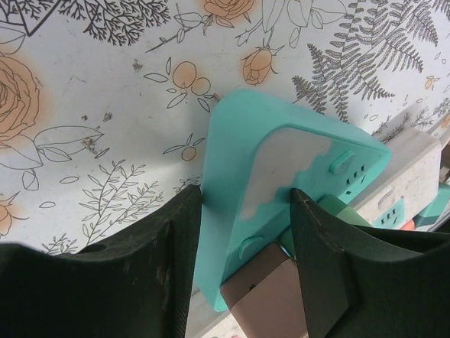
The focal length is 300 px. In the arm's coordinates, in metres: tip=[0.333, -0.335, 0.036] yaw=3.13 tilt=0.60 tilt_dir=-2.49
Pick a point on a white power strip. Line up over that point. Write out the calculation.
White power strip: pixel (406, 186)
Going straight down, the gripper lands at: (244, 192)
Gap right in the image ≈ 0.146 m
Gap up in the image ≈ -0.047 m
Image right, in the arm's axes = (cos(yaw), sin(yaw)) = (cos(3.13), sin(3.13)) = (-1.000, 0.012)
Image up, in the arm's axes = (-sin(yaw), cos(yaw)) = (-0.012, -1.000)
Move = gap right × image right + gap up × image up = 0.146 × (-1.000, 0.012) + (-0.047) × (-0.012, -1.000) = (-0.145, 0.049) m
Goal = tip + move = (0.333, -0.335) + (-0.145, 0.049) = (0.188, -0.286) m
Length of the move = √((-0.145)² + 0.049²) = 0.153 m
Lined up already (within 0.02 m)? 0.153 ≥ 0.02, so no
